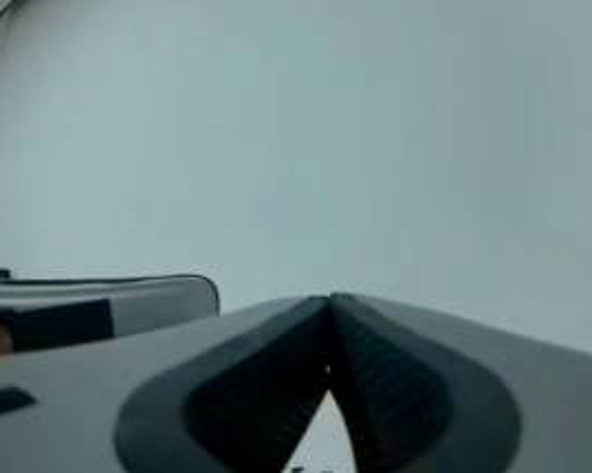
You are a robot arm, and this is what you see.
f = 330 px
**Question:** Let me know the depth of point (x=524, y=221). Tell me briefly.
**Answer:** Around 524 mm.

**Question:** Tell me which of point (x=141, y=34) and point (x=410, y=78) sits nearer to the lens. Tell me briefly.
**Answer:** The closer one is point (x=410, y=78).

**Question:** I want to know how far point (x=31, y=234) is from the camera. Tell me briefly.
**Answer:** 1223 mm, roughly.

**Question:** Under 2400 mm from the camera, point (x=75, y=104)? True or false?
**Answer:** True.

**Question:** what depth is point (x=91, y=124) at
Tell me briefly.
**Answer:** It's about 1044 mm away.

